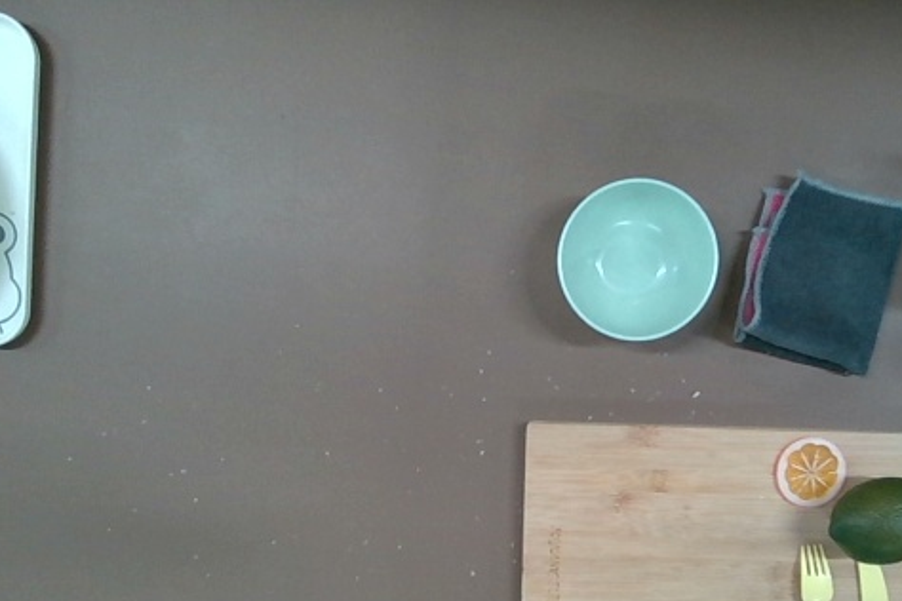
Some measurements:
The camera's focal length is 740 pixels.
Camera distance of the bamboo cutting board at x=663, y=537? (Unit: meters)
It's about 0.611 m away.
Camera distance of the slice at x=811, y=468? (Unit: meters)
It's about 0.599 m away.
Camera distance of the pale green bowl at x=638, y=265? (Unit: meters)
It's about 0.587 m away.
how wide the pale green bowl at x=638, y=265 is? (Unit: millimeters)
That'd be about 119 mm.
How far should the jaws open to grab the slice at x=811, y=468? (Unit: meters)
0.058 m
